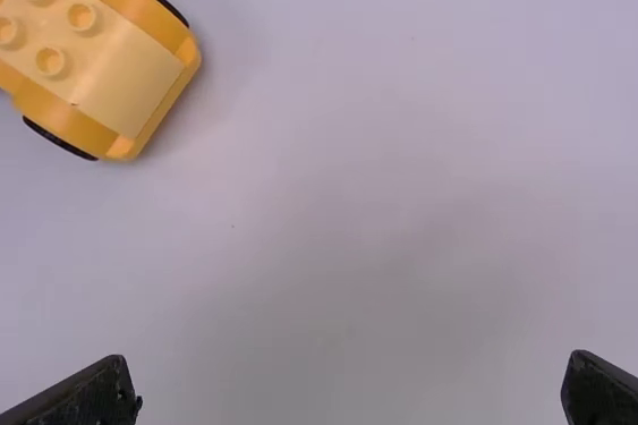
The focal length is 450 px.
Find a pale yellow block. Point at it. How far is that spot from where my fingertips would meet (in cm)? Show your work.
Where the fingertips would meet: at (349, 379), depth ≈ 9.5 cm
Pale yellow block: at (51, 30), depth ≈ 13.1 cm
Forward = object depth - fingertip depth = 13.1 - 9.5 = 3.6 cm
Right of the fingertips ≈ -8.9 cm
Down from the fingertips ≈ -9.0 cm
Straight-line distance = √(forward² + right² + down²) = √(3.6² + (-8.9)² + (-9.0)²) = 13.2 cm
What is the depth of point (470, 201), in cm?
18.1
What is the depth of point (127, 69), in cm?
13.9
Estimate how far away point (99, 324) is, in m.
0.17
